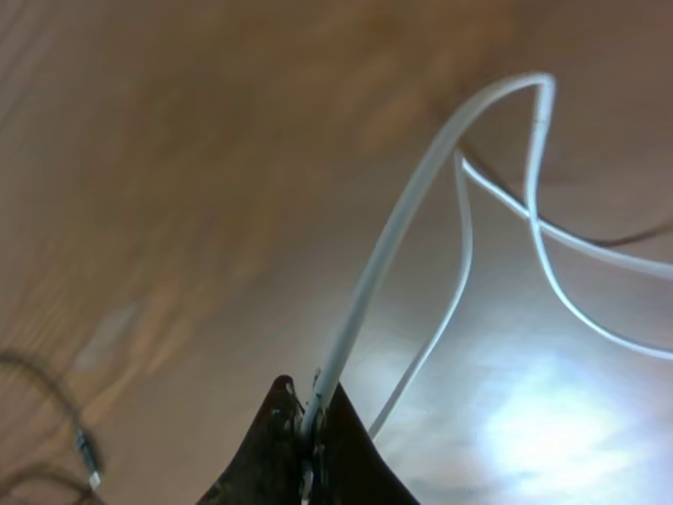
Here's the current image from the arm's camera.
I need the depth offset of point 32,216 relative to point 505,42, please. Write numbers in words.
eight centimetres
Figure out the depth difference between point 27,321 and the closer point 177,45
Write numbers in words.
eight centimetres
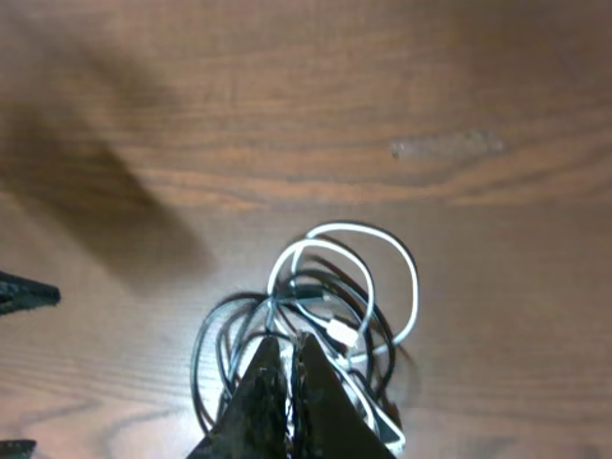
I need the depth offset of point 587,431 relative to point 278,404, please. Write numbers in words.
twenty-five centimetres
